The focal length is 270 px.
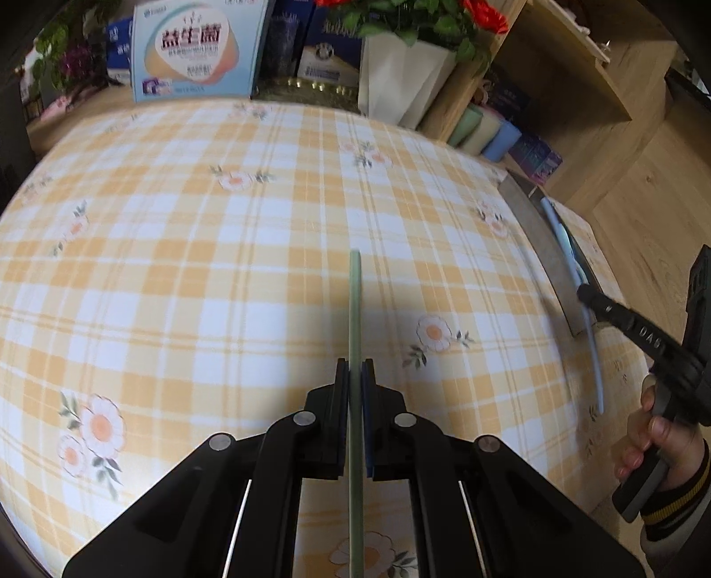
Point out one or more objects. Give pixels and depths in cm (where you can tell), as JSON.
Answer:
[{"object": "plaid tablecloth", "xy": [222, 267], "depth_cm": 17.4}, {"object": "green chopstick", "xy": [354, 303]}]

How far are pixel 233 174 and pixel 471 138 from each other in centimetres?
48.7

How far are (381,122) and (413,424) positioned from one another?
19.51 inches

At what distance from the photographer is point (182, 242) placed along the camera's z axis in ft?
0.57

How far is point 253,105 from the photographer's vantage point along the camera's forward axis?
315 millimetres

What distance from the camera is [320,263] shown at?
0.654ft

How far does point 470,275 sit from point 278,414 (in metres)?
0.20

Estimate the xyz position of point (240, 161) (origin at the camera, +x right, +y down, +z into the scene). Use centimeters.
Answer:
(-11.5, -13.6, 23.6)

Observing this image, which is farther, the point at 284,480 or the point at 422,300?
the point at 422,300

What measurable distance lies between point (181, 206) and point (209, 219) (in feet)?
0.11

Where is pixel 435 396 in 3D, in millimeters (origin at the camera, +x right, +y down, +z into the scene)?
(55, 68, 171)

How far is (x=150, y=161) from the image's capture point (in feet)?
0.67

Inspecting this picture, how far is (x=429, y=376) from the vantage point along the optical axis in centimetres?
17.8

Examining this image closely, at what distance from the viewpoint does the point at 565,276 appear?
0.27 meters

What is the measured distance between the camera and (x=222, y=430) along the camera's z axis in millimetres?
123

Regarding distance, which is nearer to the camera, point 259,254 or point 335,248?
point 259,254

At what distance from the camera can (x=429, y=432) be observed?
7.2cm

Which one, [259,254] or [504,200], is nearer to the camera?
[259,254]
